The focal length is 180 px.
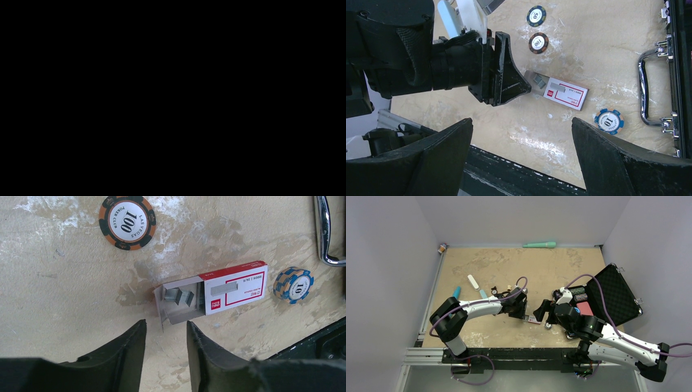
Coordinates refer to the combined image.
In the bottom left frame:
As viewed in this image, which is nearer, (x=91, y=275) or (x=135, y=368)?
(x=135, y=368)

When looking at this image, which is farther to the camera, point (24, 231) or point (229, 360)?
point (24, 231)

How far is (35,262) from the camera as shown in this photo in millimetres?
120

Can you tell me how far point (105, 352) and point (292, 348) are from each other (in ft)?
0.937

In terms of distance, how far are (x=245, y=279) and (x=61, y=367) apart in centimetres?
15.7

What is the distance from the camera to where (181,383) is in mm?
224

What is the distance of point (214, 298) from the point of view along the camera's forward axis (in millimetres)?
162

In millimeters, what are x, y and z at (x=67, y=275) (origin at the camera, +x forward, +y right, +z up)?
(130, -80, 15)

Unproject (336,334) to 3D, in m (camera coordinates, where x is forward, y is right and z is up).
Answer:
(0.273, 0.253, -0.062)

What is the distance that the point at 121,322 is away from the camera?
160 mm

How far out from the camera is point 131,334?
107mm

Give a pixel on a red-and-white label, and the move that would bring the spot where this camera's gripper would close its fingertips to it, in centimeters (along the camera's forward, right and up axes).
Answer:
(234, 288), offset (1.6, 6.3, 3.1)

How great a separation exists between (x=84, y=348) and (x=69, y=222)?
0.353 ft

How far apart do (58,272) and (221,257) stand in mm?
135

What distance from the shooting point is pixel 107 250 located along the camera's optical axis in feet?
0.429

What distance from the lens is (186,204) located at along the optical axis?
134 mm

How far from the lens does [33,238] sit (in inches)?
4.49

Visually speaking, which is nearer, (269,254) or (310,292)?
(269,254)
